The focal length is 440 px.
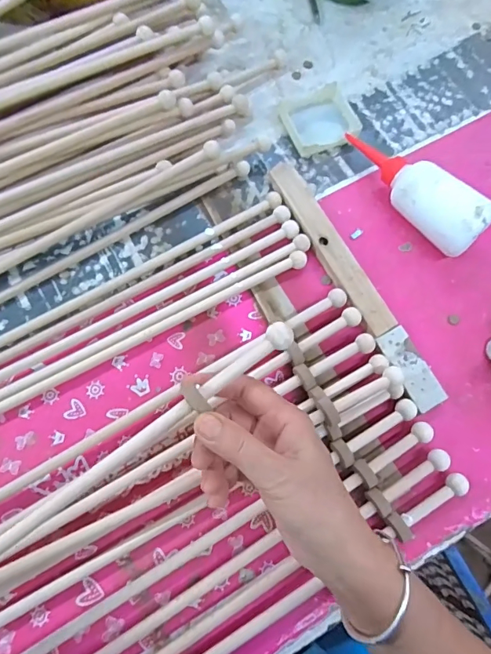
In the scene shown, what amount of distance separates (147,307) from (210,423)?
0.646 ft

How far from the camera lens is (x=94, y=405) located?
0.42m

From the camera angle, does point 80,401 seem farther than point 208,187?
No

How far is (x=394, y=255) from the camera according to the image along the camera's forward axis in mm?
475

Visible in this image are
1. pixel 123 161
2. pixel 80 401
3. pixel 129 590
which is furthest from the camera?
pixel 123 161

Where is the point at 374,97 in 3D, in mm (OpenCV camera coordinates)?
(155, -275, 530)

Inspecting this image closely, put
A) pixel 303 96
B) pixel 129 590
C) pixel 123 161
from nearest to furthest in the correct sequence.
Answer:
pixel 129 590, pixel 123 161, pixel 303 96

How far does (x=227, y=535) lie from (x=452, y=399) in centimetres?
24.7

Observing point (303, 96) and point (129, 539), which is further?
point (303, 96)

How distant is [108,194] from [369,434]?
359 mm

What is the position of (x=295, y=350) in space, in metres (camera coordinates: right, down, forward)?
(0.047, 0.023, 0.419)

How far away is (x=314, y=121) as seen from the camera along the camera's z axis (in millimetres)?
514

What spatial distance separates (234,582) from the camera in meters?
0.38

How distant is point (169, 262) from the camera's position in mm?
463

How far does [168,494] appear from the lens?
395 mm

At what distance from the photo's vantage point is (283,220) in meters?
0.47

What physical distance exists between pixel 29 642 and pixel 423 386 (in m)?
0.40

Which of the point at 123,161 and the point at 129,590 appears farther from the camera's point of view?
the point at 123,161

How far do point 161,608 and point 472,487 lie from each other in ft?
0.96

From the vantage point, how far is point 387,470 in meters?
0.41

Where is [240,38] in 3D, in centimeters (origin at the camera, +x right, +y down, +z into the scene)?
(-0.6, -35.5, 54.3)

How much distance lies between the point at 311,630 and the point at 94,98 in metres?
0.55

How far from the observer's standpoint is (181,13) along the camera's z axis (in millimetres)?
498
